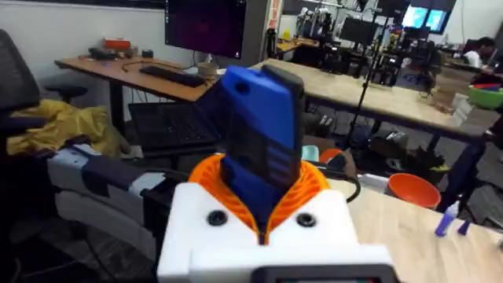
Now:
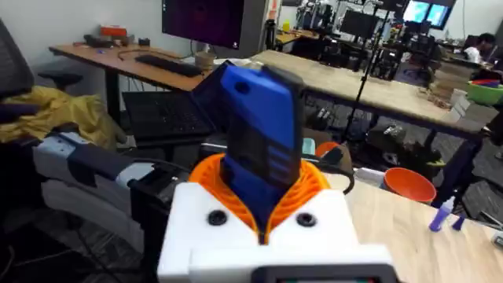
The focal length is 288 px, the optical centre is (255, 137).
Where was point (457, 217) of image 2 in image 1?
[462, 221]
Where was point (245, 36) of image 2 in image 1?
[246, 45]
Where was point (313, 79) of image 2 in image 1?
[315, 85]
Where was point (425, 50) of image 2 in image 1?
[425, 55]
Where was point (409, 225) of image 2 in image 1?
[415, 230]
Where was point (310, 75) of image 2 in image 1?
[312, 83]
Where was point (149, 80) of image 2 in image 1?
[153, 91]
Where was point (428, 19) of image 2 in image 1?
[427, 24]
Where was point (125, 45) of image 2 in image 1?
[129, 58]
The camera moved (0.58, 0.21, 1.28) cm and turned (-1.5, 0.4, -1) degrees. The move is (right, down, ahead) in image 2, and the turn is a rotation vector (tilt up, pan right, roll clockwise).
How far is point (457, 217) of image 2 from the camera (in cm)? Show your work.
Same point in image 1: (462, 221)
Lens distortion: small
Without the rotation = (462, 221) rotated by (1.5, -0.4, 1) degrees = (456, 216)
Parallax in x = 456 − 457 = -1 px, too small to triangulate
Estimated depth ≈ 78.5 cm
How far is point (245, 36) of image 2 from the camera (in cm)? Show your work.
Same point in image 1: (246, 45)
Lens distortion: small
Without the rotation = (246, 45) rotated by (1.5, -0.4, 1) degrees = (246, 36)
Parallax in x = 246 − 245 = 1 px, too small to triangulate
Estimated depth ≈ 298.5 cm
